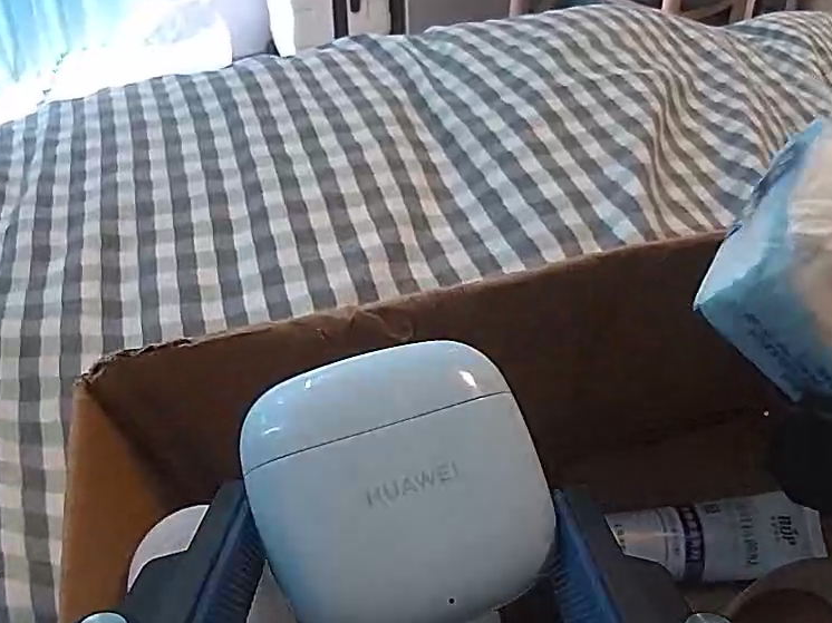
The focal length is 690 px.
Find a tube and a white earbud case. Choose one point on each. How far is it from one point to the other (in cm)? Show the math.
Tube: pixel (719, 532), depth ~ 18.9 cm
White earbud case: pixel (396, 487), depth ~ 10.4 cm
Gap across the image ~ 10.6 cm
Depth gap = 18.9 - 10.4 = 8.5 cm
Straight-line distance = sqrt(gap across the image**2 + depth gap**2) = sqrt(10.6**2 + 8.5**2) = 13.6 cm
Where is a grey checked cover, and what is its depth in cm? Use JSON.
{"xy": [95, 231], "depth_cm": 31.5}
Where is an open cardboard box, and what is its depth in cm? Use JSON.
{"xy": [229, 364], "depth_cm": 14.9}
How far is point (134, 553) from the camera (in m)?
0.136
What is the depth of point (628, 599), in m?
0.084
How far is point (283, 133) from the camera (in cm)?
36.8
